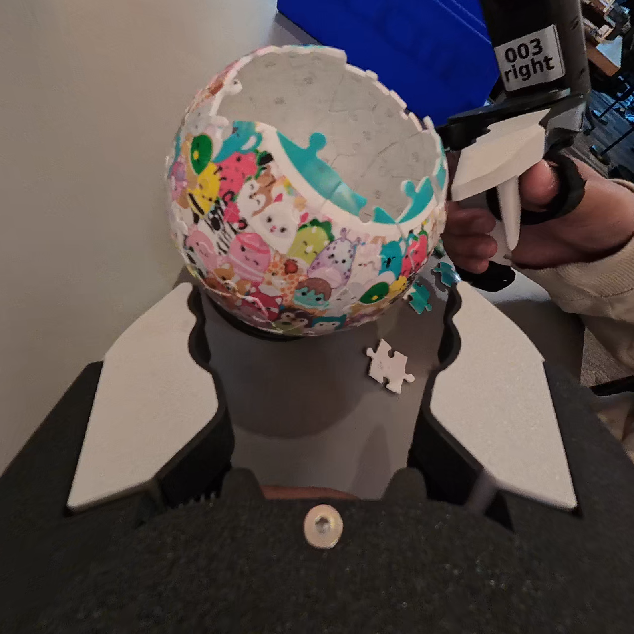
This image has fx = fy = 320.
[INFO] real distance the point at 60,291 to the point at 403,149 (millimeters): 178
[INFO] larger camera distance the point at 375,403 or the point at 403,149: point at 375,403
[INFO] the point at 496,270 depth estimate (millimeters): 247
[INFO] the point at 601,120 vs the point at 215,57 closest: point at 215,57
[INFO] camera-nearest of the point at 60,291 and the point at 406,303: point at 60,291
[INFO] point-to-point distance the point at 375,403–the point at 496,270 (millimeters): 145
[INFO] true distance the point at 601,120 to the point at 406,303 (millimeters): 5265
